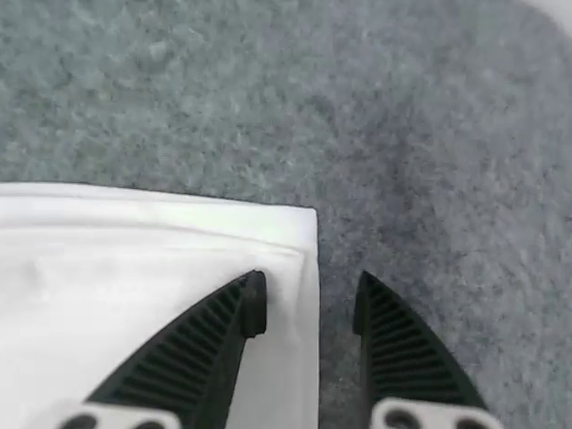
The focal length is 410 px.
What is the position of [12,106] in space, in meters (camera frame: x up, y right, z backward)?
(0.030, -0.077, -0.118)

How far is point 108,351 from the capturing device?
0.11 m

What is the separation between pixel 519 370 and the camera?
0.472 ft

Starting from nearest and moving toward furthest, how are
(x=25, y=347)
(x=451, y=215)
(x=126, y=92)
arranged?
(x=25, y=347)
(x=126, y=92)
(x=451, y=215)

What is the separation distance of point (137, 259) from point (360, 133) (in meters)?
0.09

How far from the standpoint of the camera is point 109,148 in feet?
0.40

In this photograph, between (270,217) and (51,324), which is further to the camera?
(270,217)

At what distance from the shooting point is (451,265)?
14.6 centimetres

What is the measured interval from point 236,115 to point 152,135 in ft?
0.09

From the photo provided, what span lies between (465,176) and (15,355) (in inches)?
6.03

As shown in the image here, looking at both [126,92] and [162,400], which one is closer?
[162,400]

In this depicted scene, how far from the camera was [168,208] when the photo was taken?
12.2 cm

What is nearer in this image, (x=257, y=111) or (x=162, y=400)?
(x=162, y=400)

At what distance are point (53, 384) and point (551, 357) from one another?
16.2 centimetres

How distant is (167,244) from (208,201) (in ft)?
0.06

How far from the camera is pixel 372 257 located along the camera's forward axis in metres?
0.14

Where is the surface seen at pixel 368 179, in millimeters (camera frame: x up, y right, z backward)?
(12, 29, -145)

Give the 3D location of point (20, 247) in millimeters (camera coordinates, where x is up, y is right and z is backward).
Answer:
(-8, -68, -108)

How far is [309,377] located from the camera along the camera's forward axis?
12.5 centimetres

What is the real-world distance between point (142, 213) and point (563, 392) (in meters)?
0.16

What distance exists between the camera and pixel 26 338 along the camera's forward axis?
105mm

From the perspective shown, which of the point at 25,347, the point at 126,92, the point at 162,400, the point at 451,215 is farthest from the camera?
the point at 451,215

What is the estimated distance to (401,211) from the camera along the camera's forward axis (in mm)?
146
